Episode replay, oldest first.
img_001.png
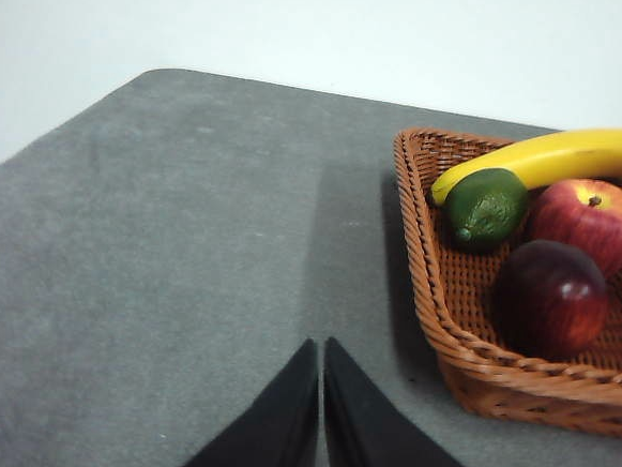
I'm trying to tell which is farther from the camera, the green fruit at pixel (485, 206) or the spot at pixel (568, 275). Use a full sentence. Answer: For the green fruit at pixel (485, 206) versus the spot at pixel (568, 275), the deeper object is the green fruit at pixel (485, 206).
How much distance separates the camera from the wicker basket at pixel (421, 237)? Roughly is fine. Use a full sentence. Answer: The camera's distance to the wicker basket at pixel (421, 237) comes out to 284 millimetres.
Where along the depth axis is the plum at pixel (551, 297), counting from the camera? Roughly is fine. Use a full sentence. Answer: The plum at pixel (551, 297) is at a depth of 258 millimetres.
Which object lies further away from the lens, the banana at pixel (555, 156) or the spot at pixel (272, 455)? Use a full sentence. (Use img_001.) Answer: When the banana at pixel (555, 156) and the spot at pixel (272, 455) are compared by camera distance, the farther is the banana at pixel (555, 156).
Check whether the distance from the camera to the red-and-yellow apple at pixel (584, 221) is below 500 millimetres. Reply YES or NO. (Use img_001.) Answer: YES
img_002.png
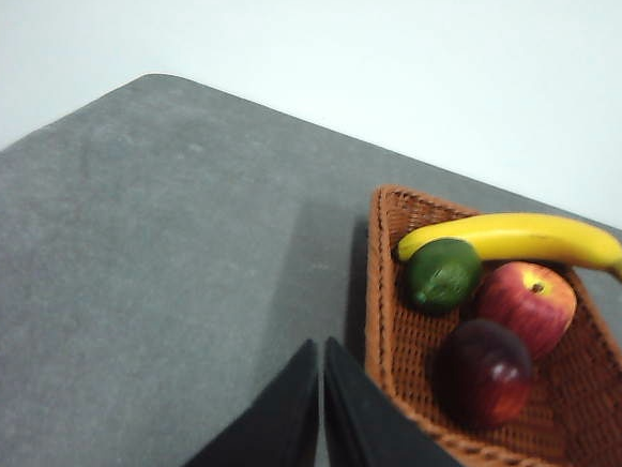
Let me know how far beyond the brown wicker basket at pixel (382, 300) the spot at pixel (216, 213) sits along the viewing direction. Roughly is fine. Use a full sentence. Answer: The depth gap between the brown wicker basket at pixel (382, 300) and the farther spot at pixel (216, 213) is 139 millimetres.
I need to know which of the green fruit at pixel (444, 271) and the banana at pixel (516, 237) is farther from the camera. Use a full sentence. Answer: Comparing the green fruit at pixel (444, 271) with the banana at pixel (516, 237), the object at greater depth is the banana.
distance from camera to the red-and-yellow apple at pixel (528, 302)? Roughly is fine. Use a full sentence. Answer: The red-and-yellow apple at pixel (528, 302) lies at roughly 349 millimetres from the camera.
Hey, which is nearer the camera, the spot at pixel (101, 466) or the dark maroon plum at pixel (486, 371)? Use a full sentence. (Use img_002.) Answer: Weighing the spot at pixel (101, 466) against the dark maroon plum at pixel (486, 371) for camera distance, the nearer is the spot at pixel (101, 466).
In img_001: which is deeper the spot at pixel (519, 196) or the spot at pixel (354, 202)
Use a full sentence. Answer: Ranking the spot at pixel (519, 196) and the spot at pixel (354, 202) by depth, the farther comes out as the spot at pixel (354, 202).
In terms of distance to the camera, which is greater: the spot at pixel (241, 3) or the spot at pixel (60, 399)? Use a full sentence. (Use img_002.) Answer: Of the spot at pixel (241, 3) and the spot at pixel (60, 399), the one farther from the camera is the spot at pixel (241, 3).
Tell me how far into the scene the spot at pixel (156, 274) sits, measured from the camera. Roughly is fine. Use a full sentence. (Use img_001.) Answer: Along the camera's viewing axis, the spot at pixel (156, 274) is 319 millimetres out.
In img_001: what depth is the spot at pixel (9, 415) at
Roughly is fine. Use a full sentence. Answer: The spot at pixel (9, 415) has a depth from the camera of 223 millimetres.
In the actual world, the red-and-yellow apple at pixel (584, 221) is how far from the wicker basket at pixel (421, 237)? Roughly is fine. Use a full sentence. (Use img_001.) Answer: The 3D distance between the red-and-yellow apple at pixel (584, 221) and the wicker basket at pixel (421, 237) comes to 115 millimetres.
